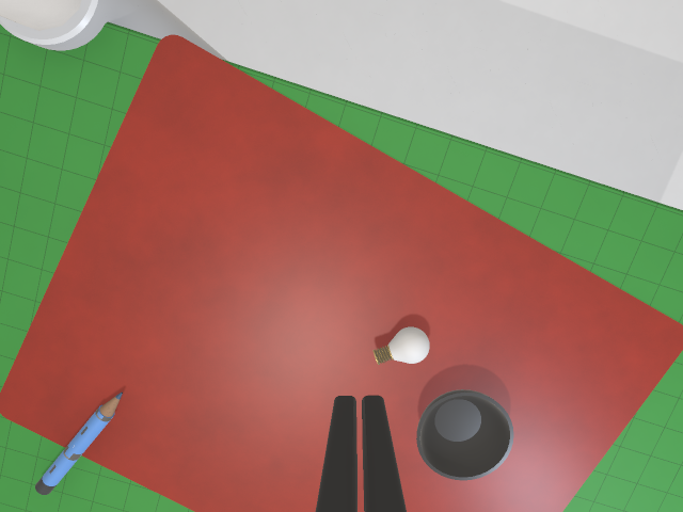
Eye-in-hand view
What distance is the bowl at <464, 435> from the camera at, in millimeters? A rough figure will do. Maybe 425 millimetres.
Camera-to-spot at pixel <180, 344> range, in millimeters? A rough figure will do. About 419 millimetres.
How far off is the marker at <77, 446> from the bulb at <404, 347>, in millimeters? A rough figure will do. 305 millimetres
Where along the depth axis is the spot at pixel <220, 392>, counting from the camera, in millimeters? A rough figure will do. Its depth is about 427 millimetres.
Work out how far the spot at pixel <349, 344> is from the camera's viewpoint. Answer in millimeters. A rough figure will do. Around 416 millimetres.
